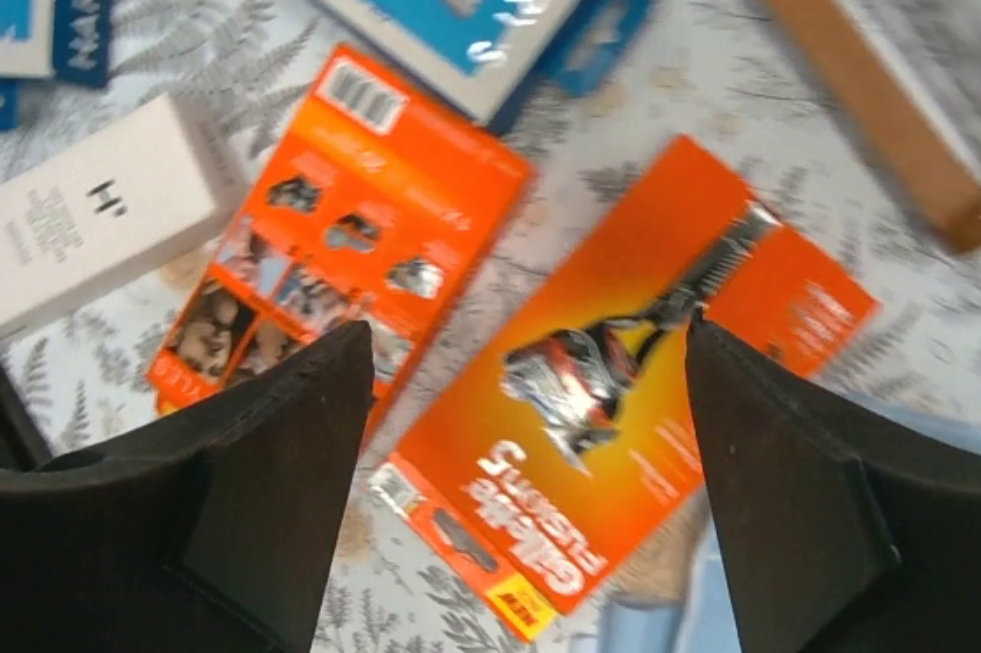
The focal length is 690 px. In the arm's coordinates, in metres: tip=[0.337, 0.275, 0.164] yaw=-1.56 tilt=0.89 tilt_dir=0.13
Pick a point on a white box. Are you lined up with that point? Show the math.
White box: pixel (139, 195)
Where the gripper would land if it went straight down: (581, 298)
Error right in the picture ≈ -0.187 m
Error up in the picture ≈ 0.043 m
Picture right, in the arm's axes = (cos(yaw), sin(yaw)) = (cos(-1.56), sin(-1.56)) = (0.011, -1.000)
Picture up, in the arm's axes = (-sin(yaw), cos(yaw)) = (1.000, 0.011)
Move = error right × picture right + error up × picture up = -0.187 × (0.011, -1.000) + 0.043 × (1.000, 0.011) = (0.041, 0.187) m
New position = tip + move = (0.337, 0.275) + (0.041, 0.187) = (0.378, 0.462) m
Distance to move = √(0.041² + 0.187²) = 0.191 m
Lined up (within 0.02 m)? 0.191 ≥ 0.02, so no
